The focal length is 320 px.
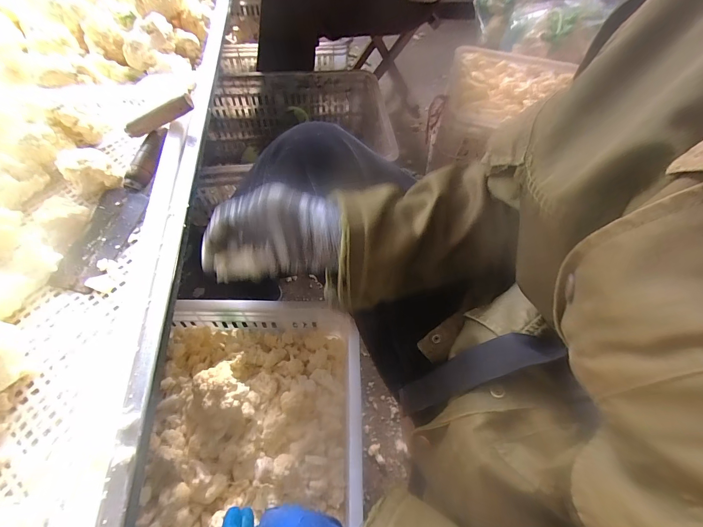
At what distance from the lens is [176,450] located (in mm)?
421

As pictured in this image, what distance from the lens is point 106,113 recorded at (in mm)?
480

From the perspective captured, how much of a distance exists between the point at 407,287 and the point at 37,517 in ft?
1.225

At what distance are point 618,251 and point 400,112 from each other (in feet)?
4.096

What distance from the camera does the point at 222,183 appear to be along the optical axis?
2.254 ft

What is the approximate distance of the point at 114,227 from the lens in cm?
39.1

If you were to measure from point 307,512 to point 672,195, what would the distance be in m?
0.371

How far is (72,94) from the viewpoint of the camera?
1.492ft

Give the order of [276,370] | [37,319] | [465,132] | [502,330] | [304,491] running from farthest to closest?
[465,132]
[276,370]
[304,491]
[37,319]
[502,330]

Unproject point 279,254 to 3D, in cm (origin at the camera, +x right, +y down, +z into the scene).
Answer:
(-6.2, -0.8, 27.5)

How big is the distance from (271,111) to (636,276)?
984 millimetres

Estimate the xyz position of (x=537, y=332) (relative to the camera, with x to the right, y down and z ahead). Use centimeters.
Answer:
(15.2, 5.6, 25.8)

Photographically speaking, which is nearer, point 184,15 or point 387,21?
point 184,15

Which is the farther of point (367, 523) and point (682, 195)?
point (367, 523)

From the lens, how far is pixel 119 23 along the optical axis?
540 mm

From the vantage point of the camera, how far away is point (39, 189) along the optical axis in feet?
1.352

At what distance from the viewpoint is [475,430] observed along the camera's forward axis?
254 mm

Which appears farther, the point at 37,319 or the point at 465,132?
the point at 465,132

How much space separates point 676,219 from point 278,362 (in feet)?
1.731

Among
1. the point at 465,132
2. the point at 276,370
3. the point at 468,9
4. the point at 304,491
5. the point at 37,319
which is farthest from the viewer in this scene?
the point at 468,9

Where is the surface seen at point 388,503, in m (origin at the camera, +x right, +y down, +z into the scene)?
(0.034, 0.219, 0.288)

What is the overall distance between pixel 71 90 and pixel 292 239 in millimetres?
456

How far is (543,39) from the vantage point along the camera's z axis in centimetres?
106.4
